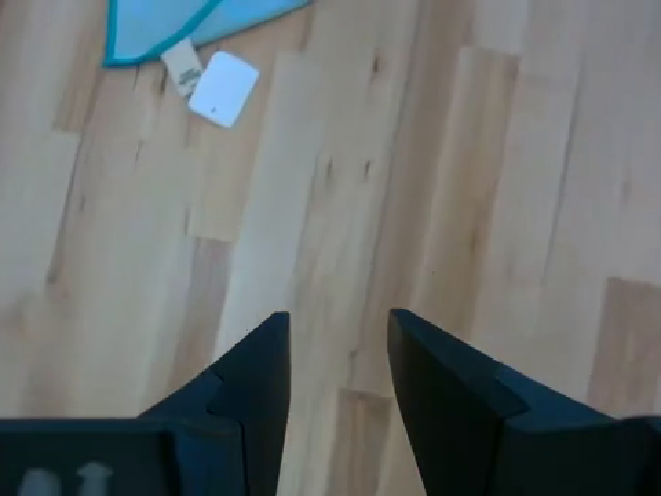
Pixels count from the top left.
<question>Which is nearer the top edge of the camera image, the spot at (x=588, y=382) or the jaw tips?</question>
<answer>the jaw tips</answer>
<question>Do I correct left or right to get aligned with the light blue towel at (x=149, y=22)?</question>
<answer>left</answer>
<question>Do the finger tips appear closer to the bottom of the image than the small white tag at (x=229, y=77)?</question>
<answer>yes</answer>
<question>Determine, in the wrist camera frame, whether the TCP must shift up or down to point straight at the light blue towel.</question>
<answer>up</answer>
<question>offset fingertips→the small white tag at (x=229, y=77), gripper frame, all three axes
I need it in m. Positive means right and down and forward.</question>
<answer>(-0.060, -0.065, 0.254)</answer>
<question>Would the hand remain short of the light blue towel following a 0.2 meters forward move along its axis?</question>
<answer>yes</answer>
